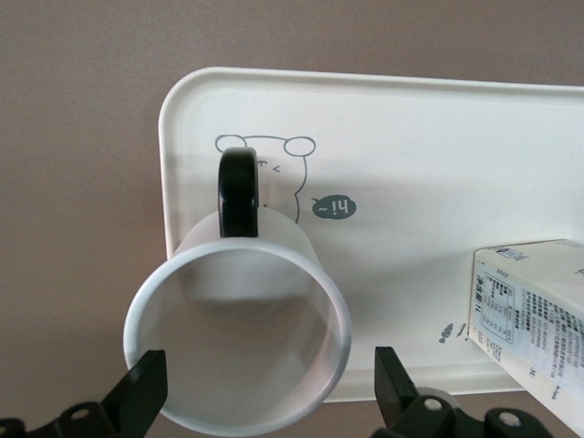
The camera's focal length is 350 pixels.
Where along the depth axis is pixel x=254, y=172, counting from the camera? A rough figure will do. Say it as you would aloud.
fifteen centimetres
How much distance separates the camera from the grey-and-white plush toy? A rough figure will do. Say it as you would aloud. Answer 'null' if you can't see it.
null
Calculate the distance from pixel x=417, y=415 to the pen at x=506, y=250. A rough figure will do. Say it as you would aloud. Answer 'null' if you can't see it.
null
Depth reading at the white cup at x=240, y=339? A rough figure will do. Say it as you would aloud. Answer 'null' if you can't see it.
twenty-two centimetres
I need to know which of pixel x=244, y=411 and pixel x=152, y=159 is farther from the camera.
pixel x=152, y=159
